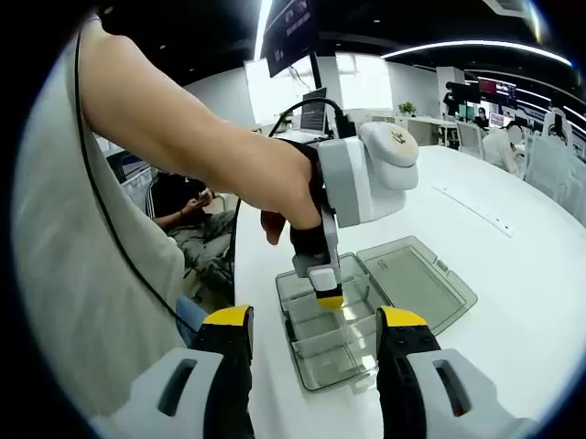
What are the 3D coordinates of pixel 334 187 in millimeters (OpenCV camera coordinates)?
(18, -23, 128)

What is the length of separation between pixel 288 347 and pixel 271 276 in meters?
0.134

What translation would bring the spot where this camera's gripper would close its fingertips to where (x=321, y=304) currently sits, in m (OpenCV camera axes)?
(0.003, 0.032, 0.067)

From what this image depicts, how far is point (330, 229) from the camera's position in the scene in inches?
5.52

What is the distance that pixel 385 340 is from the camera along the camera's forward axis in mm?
72

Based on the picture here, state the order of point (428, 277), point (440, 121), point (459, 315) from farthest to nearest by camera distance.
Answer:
1. point (440, 121)
2. point (428, 277)
3. point (459, 315)

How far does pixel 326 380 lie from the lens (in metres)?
0.161

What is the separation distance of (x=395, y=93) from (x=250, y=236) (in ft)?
17.449

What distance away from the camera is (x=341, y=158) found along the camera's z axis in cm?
12.2

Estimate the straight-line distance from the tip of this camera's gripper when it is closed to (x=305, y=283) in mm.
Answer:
149

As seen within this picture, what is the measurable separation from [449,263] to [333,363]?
0.246 meters

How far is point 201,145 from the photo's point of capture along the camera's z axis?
10.8 cm

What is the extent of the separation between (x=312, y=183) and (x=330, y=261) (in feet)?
0.213

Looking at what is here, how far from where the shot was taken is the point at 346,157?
0.121 meters

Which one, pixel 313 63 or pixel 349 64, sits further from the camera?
pixel 349 64

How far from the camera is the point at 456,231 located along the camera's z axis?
12.63 inches

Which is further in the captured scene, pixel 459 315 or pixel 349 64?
pixel 349 64

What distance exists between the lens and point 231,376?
0.048 metres

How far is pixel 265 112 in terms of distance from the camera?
362.4 centimetres

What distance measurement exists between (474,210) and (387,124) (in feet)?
1.489

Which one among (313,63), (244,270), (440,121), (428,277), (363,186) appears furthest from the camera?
(440,121)

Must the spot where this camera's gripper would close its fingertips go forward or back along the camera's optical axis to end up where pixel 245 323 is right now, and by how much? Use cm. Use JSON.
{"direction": "back", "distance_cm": 4.4}

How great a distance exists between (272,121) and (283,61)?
1968 mm

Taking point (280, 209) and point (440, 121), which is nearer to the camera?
point (280, 209)

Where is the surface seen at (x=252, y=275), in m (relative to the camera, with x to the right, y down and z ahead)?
(-0.100, 0.094, 0.324)

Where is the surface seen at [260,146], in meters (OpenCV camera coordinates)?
(-0.035, -0.055, 0.130)

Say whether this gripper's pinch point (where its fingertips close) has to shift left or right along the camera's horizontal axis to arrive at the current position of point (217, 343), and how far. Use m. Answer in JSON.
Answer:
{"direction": "left", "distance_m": 0.051}
